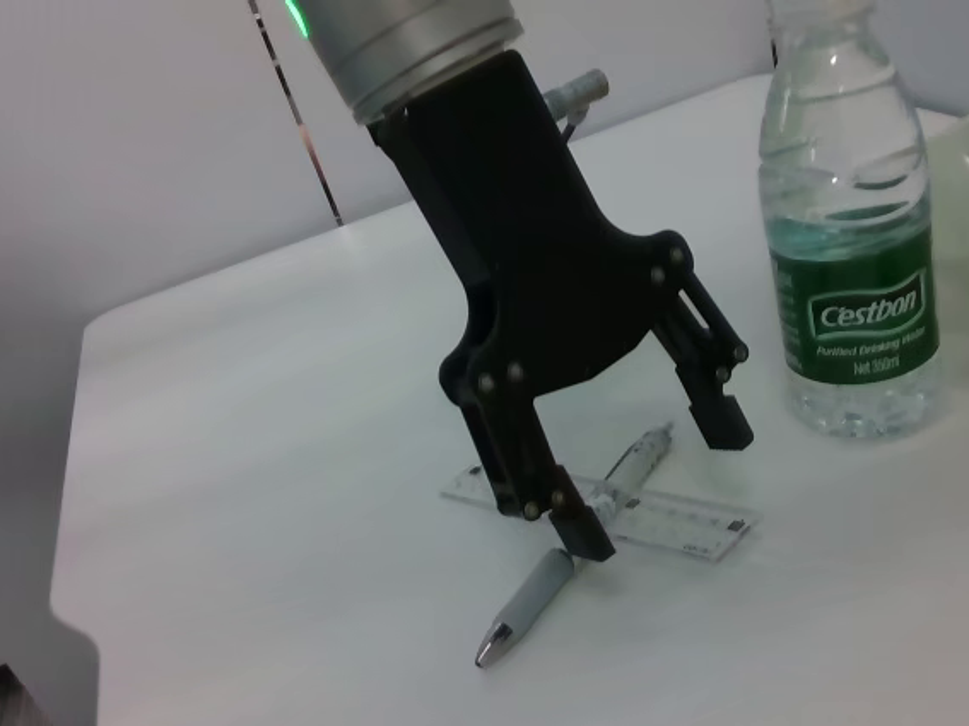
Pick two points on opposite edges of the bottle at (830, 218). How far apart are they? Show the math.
Actual span: about 5.7 cm
Endpoints: (765, 222), (930, 213)
Apparent span = sqrt((930 - 765)^2 + (222 - 213)^2) = 165 px
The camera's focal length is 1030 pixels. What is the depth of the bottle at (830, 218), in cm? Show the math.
Depth = focal length * actual span / apparent span = 1030 * 5.7 / 165 = 35.6 cm
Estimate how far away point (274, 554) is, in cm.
44.9
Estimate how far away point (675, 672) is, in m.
0.331
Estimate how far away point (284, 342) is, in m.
0.654
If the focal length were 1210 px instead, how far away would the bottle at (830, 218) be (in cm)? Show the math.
Depth = focal length * actual span / apparent span = 1210 * 5.7 / 165 = 41.8 cm
